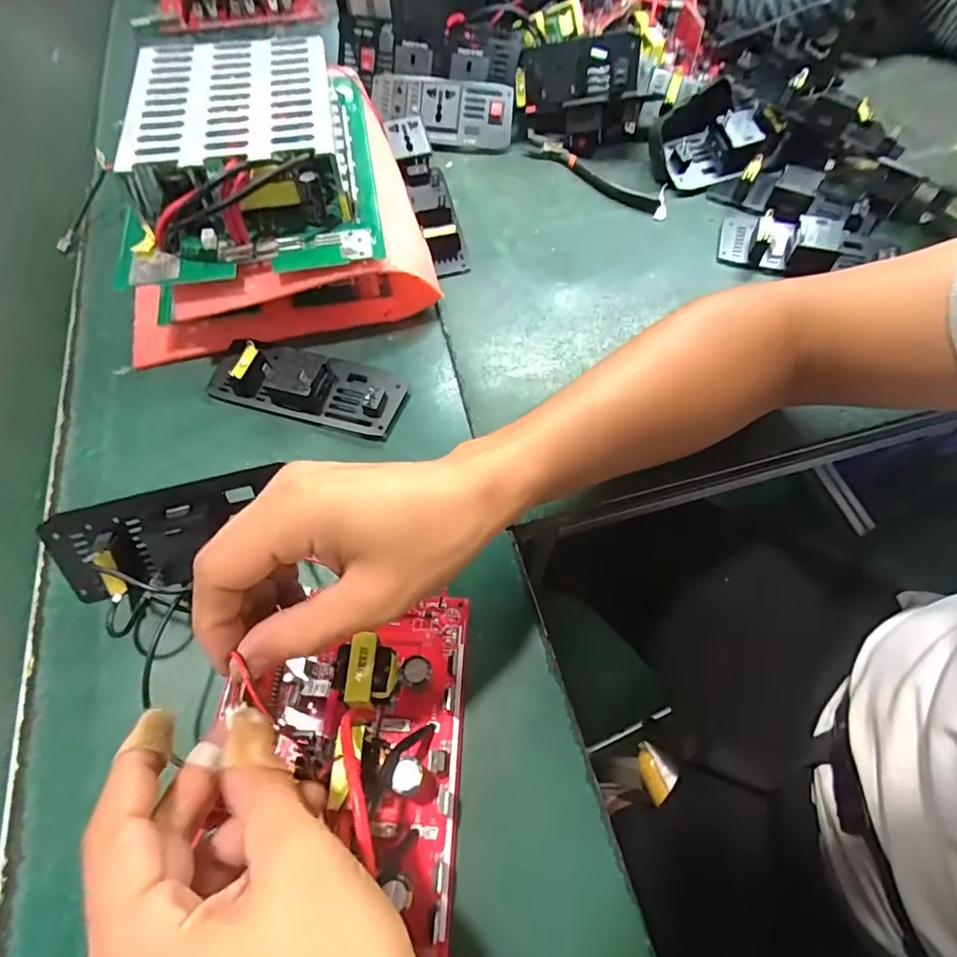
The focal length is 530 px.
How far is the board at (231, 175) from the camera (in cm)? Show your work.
Opposite edges: (112, 163), (373, 163)
Real span ~ 19.5 cm
Span in the image = 373 - 112 = 261 px
Distance from the camera = focal length * real span / span in the image = 530 * 19.5 / 261 = 39.6 cm
